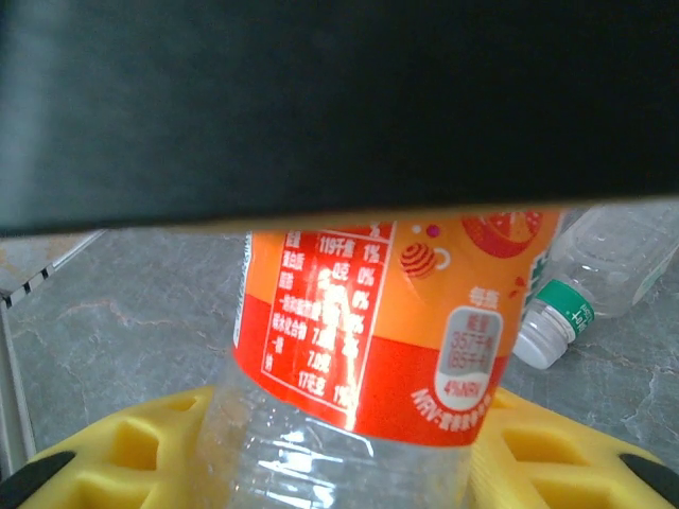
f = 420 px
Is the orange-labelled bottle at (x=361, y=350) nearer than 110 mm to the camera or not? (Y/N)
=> Y.
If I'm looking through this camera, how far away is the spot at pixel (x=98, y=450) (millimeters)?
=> Depth: 64 mm.
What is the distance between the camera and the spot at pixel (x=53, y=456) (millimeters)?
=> Somewhere near 60 mm.
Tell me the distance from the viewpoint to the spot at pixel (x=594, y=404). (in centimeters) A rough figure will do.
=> Somewhere near 26 cm.
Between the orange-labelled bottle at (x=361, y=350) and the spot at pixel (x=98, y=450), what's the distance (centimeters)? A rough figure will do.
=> My estimate is 5 cm.
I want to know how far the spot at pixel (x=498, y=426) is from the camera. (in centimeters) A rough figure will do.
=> 7 cm.
